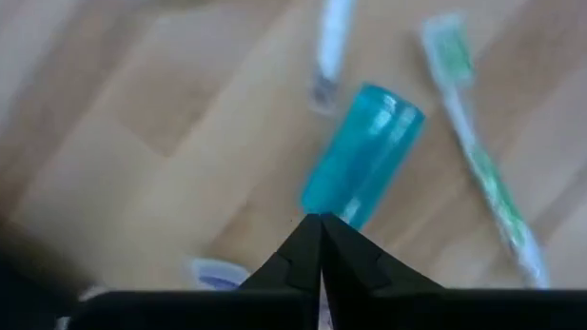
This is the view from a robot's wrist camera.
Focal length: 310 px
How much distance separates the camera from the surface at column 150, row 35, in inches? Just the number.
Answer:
5.5
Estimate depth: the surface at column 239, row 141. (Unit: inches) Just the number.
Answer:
6.0
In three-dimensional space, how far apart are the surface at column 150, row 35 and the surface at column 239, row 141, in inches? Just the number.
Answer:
2.5
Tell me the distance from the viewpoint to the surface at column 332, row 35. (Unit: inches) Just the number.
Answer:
5.7
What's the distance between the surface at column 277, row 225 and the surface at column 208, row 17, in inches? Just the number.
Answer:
4.2
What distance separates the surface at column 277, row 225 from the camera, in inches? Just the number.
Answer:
6.4
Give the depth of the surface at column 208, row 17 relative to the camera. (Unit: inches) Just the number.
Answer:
5.6
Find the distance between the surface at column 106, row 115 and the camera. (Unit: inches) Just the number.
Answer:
5.7
